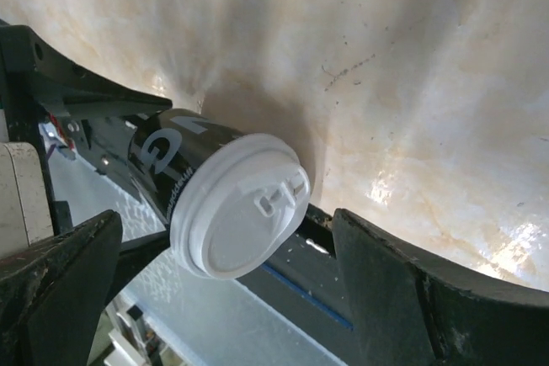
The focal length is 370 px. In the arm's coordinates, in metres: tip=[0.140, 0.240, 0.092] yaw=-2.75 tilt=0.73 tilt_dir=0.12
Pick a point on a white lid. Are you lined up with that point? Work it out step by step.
White lid: at (242, 205)
Spot straight below the gripper: (327, 131)
Offset right in the picture ≈ -0.011 m
Offset up in the picture ≈ -0.019 m
Picture right, in the arm's axes = (cos(yaw), sin(yaw)) = (cos(-2.75), sin(-2.75)) = (-0.924, -0.382)
Picture up, in the arm's axes = (-sin(yaw), cos(yaw)) = (0.382, -0.924)
Move = offset right × picture right + offset up × picture up = -0.011 × (-0.924, -0.382) + (-0.019) × (0.382, -0.924) = (0.003, 0.022) m
New position = tip + move = (0.140, 0.240) + (0.003, 0.022) = (0.143, 0.262) m
Length of the move = √(0.003² + 0.022²) = 0.022 m
Lined up (within 0.02 m)? 0.022 ≥ 0.02, so no
